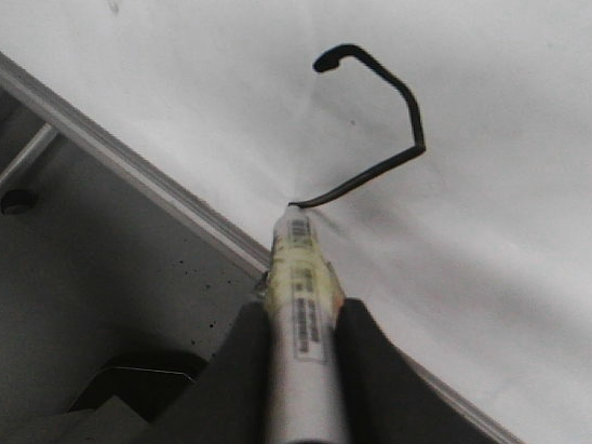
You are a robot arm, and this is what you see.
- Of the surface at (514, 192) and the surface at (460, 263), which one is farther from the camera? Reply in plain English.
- The more distant is the surface at (460, 263).
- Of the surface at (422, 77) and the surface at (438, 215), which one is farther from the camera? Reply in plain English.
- The more distant is the surface at (438, 215).
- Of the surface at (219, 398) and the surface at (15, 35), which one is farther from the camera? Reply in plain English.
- The more distant is the surface at (15, 35).
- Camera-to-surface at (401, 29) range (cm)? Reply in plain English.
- That's 13.6 cm.
